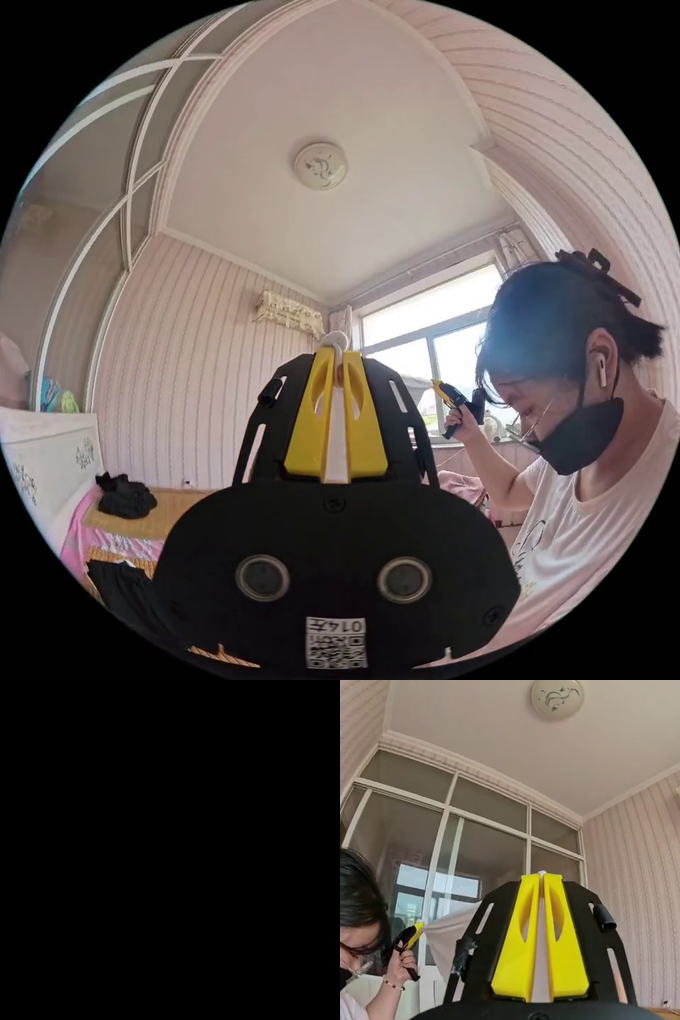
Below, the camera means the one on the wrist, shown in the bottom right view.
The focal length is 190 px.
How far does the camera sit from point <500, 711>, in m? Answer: 1.455 metres
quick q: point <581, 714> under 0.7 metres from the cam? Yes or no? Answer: no
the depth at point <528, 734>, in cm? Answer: 164.6 centimetres
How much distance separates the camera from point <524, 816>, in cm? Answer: 225.7 centimetres
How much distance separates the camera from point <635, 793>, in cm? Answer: 200.3 centimetres
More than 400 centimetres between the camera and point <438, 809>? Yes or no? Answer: no
